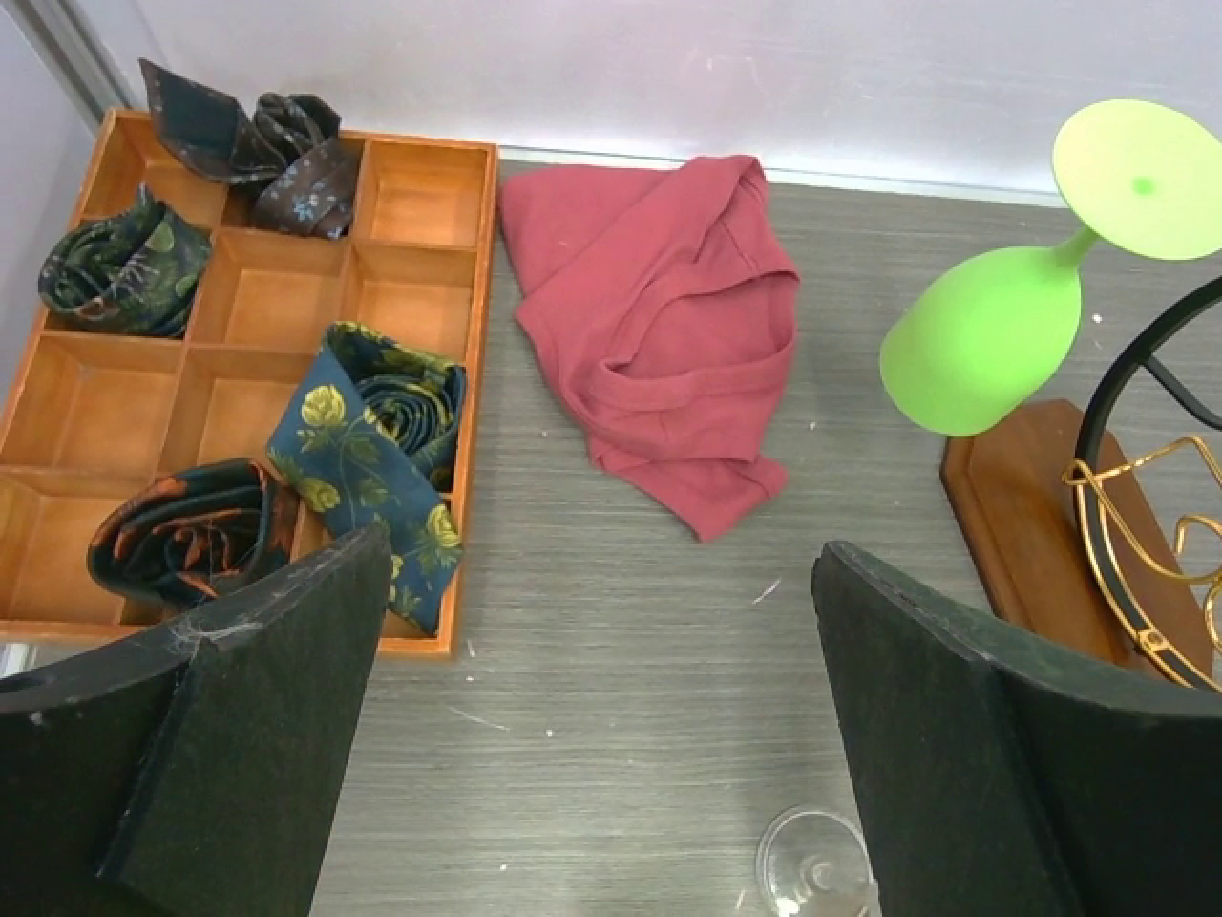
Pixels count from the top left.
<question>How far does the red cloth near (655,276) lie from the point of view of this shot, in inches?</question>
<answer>20.2 in</answer>
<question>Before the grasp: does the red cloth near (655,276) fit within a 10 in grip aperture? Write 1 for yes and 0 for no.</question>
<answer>1</answer>
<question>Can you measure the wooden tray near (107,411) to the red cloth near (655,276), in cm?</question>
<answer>36.3 cm</answer>
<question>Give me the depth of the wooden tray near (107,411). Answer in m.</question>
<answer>0.466 m</answer>
